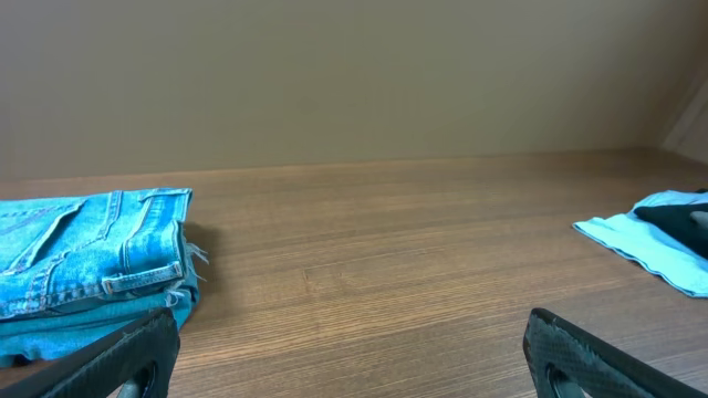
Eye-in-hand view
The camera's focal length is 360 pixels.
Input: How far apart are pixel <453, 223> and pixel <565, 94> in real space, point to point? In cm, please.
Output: 44.1cm
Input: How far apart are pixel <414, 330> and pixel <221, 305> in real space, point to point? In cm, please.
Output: 17.9cm
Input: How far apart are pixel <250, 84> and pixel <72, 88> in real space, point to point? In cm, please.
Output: 23.3cm
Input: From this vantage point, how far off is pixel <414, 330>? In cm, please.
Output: 32.4cm
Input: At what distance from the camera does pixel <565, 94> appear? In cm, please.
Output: 71.6cm
